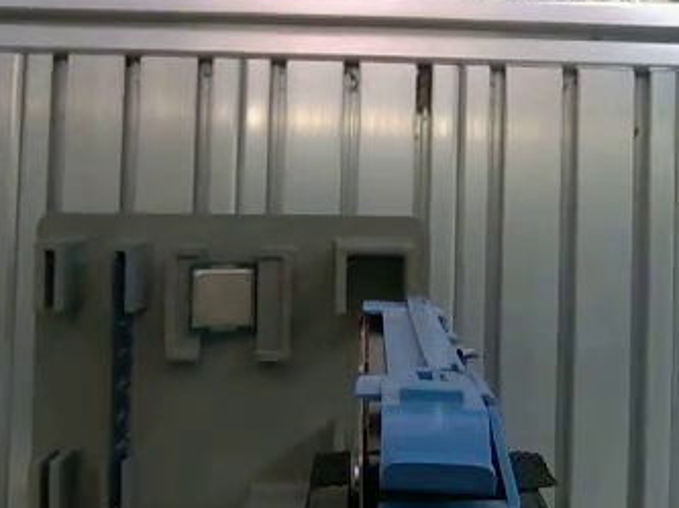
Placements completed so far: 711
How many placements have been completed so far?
711 placements
Is it more than 8 inches from the camera to the small square chip near x=217, y=298? True or false?
true
depth from camera for point x=355, y=333
approximately 17 inches
Compute the depth of the point near x=431, y=464 in camera coordinates.
approximately 5 inches
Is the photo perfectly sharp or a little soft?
A little soft
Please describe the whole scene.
A dark grey fixture with raised brackets and slots lies against a ridged, silvery metal surface. A small square metallic piece sits between two of the brackets, and a blue plastic part reaches in from the bottom of the view.
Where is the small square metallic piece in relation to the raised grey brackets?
It sits between two raised brackets on the grey fixture.
